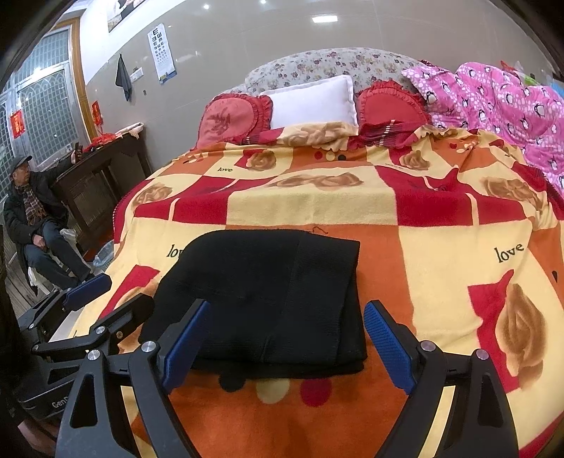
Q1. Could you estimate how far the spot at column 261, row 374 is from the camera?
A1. 15.7 cm

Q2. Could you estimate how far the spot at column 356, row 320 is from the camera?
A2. 15.5 cm

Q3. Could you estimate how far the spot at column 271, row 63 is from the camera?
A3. 75.3 cm

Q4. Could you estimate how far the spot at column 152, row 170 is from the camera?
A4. 160.9 cm

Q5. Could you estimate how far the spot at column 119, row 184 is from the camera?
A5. 181.0 cm

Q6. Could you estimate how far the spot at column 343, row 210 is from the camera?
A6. 27.5 cm

